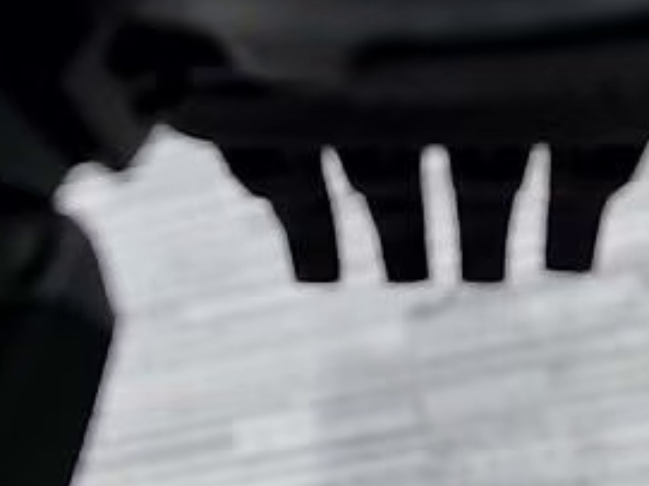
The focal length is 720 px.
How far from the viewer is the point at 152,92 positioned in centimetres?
7.2

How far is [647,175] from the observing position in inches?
21.67

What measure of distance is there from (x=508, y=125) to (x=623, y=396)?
1.637 feet

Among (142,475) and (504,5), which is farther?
(142,475)

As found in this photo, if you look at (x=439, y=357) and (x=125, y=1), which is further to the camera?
(x=439, y=357)

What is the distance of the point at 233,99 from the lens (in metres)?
0.074

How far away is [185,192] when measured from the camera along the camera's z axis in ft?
2.394

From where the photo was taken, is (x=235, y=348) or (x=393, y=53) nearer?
(x=393, y=53)

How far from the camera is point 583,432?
1.687 feet

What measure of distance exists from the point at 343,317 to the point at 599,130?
556mm

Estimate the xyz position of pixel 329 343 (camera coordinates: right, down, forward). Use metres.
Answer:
(0.005, 0.087, 0.622)

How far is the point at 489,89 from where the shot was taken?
65 mm

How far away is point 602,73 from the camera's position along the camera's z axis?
0.060 meters

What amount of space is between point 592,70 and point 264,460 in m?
0.601

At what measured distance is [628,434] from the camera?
50.1 cm

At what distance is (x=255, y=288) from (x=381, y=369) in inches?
5.67

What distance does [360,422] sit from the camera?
23.27 inches

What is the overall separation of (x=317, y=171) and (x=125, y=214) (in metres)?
0.667

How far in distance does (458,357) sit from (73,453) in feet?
1.642

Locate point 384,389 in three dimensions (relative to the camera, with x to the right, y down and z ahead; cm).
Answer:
(4.9, 12.1, 59.0)

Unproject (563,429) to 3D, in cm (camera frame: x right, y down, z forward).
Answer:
(18.1, 14.3, 52.0)
